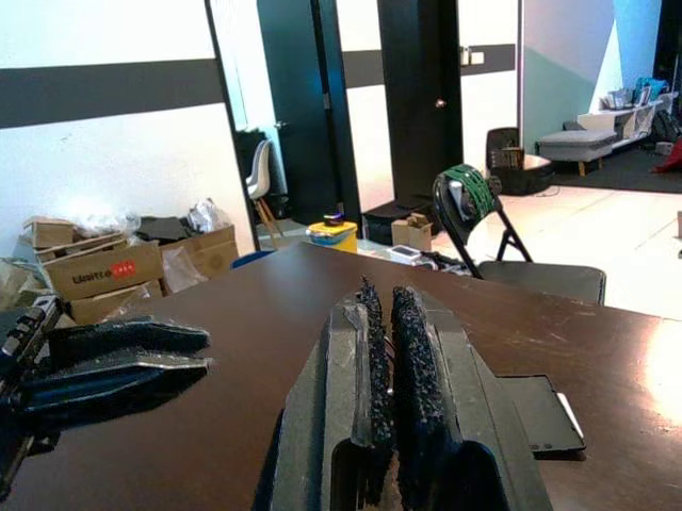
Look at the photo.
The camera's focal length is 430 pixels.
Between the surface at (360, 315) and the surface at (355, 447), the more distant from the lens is the surface at (360, 315).
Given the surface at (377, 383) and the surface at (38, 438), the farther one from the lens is the surface at (38, 438).
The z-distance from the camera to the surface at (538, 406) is 344 mm.
